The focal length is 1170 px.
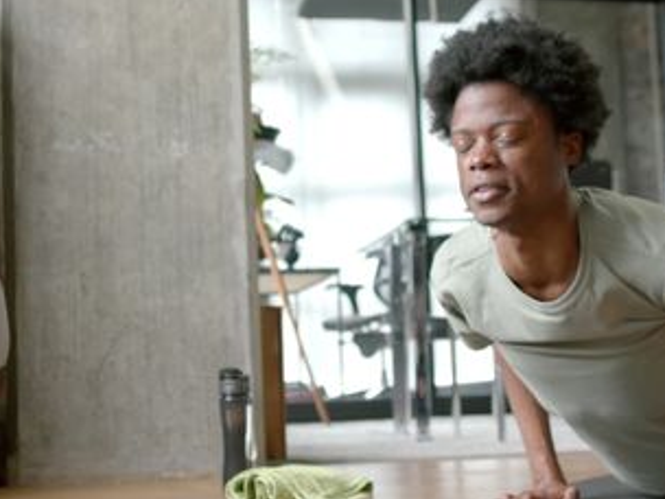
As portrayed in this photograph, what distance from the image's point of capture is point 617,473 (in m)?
2.32

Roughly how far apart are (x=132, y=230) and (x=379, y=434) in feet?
6.82

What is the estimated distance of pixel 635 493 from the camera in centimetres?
240

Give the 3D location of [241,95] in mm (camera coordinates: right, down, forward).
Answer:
(-252, -428, 3230)

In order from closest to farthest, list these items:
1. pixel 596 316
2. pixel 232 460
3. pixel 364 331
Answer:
pixel 596 316 → pixel 232 460 → pixel 364 331

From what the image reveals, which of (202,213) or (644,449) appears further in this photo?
(202,213)

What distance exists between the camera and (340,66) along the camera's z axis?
21.6 feet

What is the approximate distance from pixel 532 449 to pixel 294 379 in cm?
418

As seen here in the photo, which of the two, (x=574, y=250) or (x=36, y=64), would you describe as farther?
(x=36, y=64)

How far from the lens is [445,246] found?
6.94ft

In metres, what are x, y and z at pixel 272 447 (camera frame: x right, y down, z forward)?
(-0.18, 0.58, 3.44)

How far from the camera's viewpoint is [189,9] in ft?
10.7

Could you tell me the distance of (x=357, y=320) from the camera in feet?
20.3

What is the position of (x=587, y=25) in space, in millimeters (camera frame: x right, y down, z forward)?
(1538, -1354, 7063)

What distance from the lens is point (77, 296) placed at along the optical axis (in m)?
3.07

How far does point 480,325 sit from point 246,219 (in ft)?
4.24

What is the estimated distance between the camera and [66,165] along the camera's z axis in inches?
123

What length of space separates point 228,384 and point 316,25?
4066mm

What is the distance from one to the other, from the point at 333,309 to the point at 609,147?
2060mm

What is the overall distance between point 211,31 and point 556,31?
1455 mm

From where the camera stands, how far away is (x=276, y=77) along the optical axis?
6479mm

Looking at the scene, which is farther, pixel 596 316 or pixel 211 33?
pixel 211 33

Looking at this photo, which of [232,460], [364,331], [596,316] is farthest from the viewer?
[364,331]
